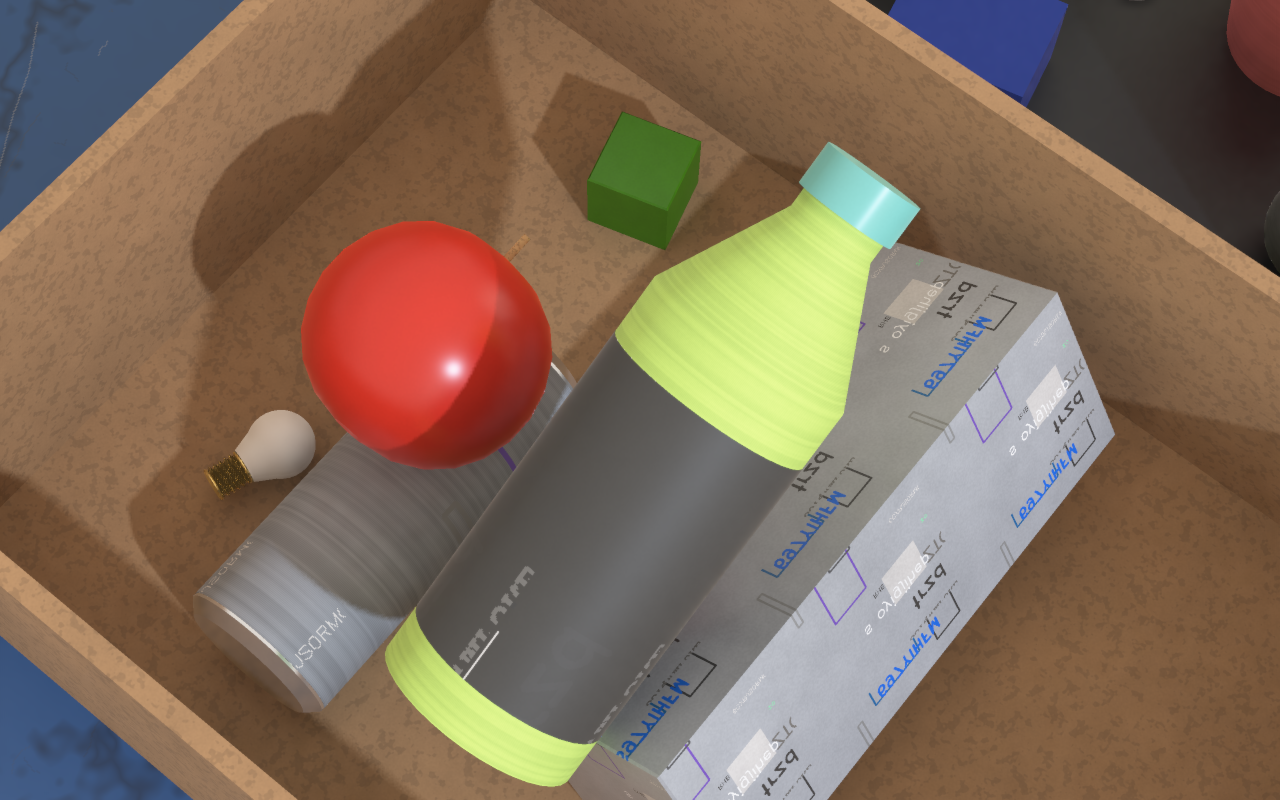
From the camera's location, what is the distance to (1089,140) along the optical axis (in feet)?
2.695

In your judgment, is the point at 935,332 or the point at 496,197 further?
the point at 496,197

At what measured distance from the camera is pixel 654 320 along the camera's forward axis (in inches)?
23.56

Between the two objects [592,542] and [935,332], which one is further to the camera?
[935,332]

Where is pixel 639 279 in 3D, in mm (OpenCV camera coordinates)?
(0, -42, 796)

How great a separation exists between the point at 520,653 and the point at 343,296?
0.400ft

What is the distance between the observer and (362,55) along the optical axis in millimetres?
773

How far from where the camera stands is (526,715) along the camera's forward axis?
23.93 inches

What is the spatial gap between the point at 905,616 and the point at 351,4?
26.4 centimetres

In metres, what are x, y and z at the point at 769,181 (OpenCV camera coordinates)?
(0.046, -0.077, 0.812)

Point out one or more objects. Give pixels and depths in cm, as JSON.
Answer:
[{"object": "bottle", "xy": [648, 481], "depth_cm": 59.3}, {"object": "block", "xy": [643, 180], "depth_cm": 77.8}]

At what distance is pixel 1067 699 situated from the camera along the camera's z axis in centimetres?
73.7

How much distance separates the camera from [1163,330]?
719 millimetres

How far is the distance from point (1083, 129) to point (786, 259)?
265 millimetres

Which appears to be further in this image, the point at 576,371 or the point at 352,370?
the point at 576,371

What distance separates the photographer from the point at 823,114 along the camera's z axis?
76.0 cm

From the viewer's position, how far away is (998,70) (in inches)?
31.20

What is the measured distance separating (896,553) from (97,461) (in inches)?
10.71
